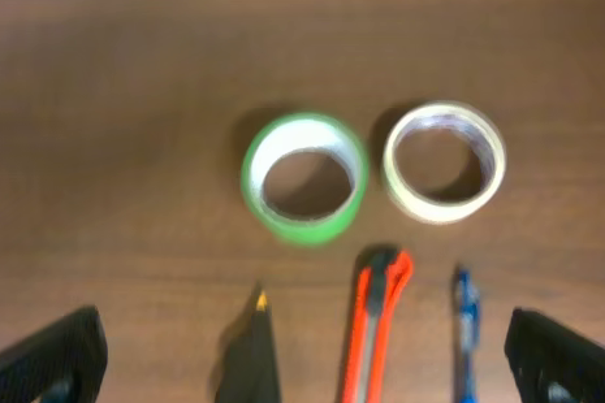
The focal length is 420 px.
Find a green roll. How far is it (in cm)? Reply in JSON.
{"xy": [301, 131], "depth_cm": 33.0}
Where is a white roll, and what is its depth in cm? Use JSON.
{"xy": [448, 115], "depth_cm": 34.6}
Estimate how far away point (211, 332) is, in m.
0.317
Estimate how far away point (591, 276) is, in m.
0.318
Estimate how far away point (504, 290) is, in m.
0.318
